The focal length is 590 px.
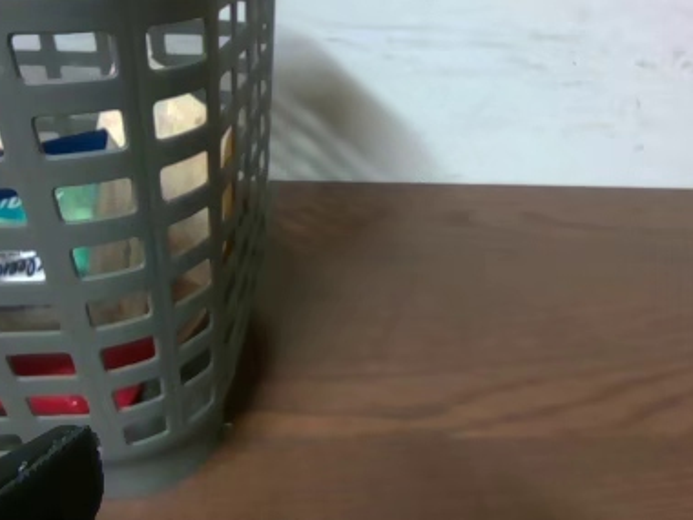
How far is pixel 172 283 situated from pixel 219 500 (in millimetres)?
127

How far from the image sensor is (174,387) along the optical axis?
0.846ft

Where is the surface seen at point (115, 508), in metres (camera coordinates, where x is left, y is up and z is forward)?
(0.109, -0.119, 0.293)

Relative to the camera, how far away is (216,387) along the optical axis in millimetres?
285

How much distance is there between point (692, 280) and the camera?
1.498 ft

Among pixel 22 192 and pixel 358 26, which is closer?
pixel 22 192

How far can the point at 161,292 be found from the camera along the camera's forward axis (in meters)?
0.227

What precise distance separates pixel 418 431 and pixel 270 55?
23.8 cm

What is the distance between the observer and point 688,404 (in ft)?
1.109

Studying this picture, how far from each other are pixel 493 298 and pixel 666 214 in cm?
25.1

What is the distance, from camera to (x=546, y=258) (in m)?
0.489

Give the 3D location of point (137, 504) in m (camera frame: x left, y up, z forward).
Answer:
(0.100, -0.118, 0.294)

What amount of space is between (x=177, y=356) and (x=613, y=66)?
50.4cm

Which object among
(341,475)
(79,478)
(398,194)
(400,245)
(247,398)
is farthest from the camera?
(398,194)

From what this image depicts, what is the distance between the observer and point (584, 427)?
1.068 feet

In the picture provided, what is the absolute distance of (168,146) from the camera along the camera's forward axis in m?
0.202

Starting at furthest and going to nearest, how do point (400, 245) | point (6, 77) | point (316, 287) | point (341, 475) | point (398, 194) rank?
point (398, 194) > point (400, 245) > point (316, 287) > point (341, 475) > point (6, 77)

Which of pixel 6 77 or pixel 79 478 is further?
pixel 6 77

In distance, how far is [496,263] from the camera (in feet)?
1.590

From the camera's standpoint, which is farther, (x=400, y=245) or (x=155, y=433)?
(x=400, y=245)

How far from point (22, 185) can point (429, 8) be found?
44.5cm

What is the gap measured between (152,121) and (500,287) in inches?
12.79

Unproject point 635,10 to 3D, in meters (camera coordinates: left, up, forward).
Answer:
(-0.271, 0.234, 0.527)
